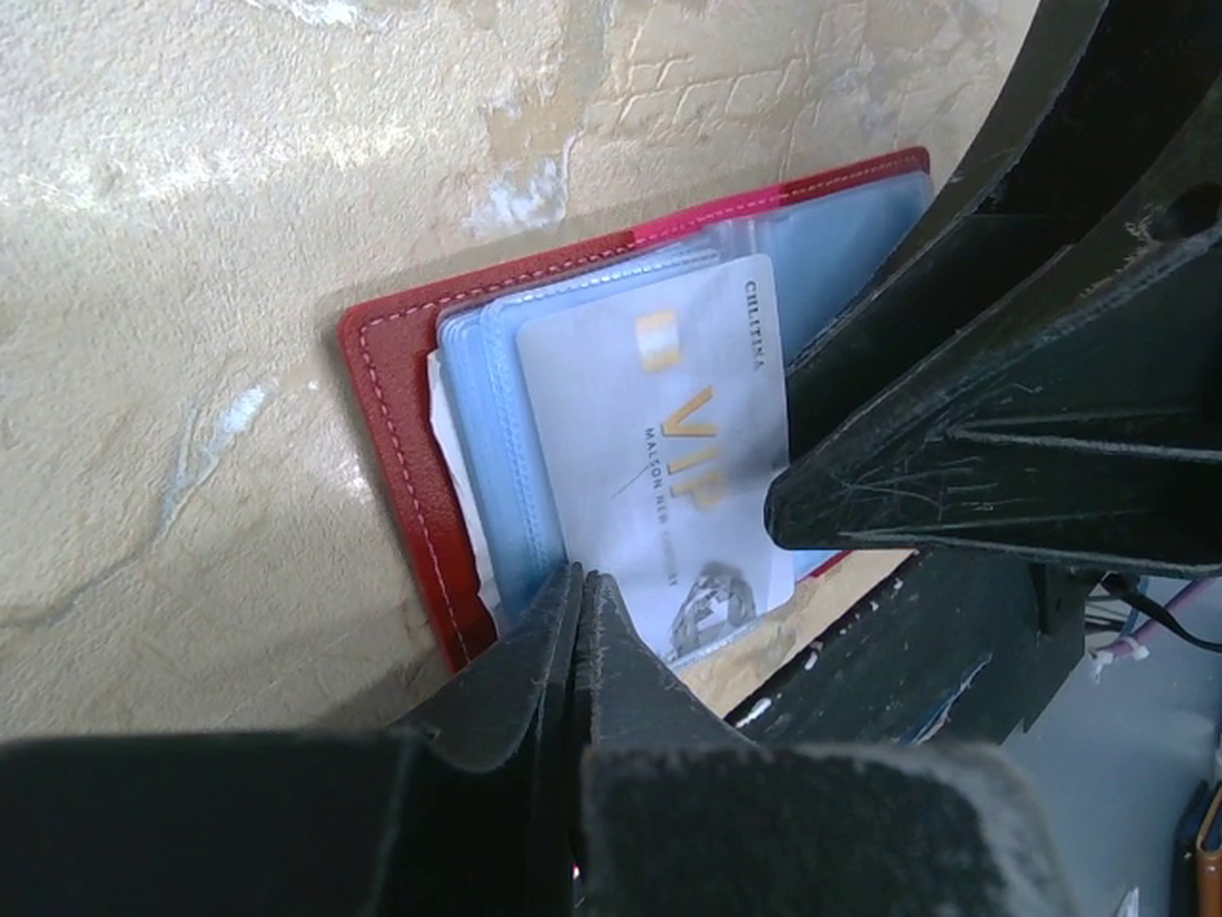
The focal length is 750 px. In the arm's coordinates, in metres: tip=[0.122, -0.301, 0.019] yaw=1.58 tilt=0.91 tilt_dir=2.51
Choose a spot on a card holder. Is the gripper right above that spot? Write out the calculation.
Card holder: pixel (388, 335)
Going straight down, the gripper lands at: (556, 576)
Offset right in the picture: about -0.037 m
Offset up in the picture: about 0.048 m
Picture right, in the arm's axes = (cos(yaw), sin(yaw)) = (cos(1.58), sin(1.58)) = (-0.009, 1.000)
Picture up, in the arm's axes = (-sin(yaw), cos(yaw)) = (-1.000, -0.009)
Move = offset right * picture right + offset up * picture up = -0.037 * (-0.009, 1.000) + 0.048 * (-1.000, -0.009) = (-0.048, -0.037) m
New position = tip + move = (0.122, -0.301) + (-0.048, -0.037) = (0.074, -0.338) m
Length of the move = sqrt((-0.048)^2 + (-0.037)^2) = 0.061 m
Lined up (within 0.02 m)? 0.061 >= 0.02, so no
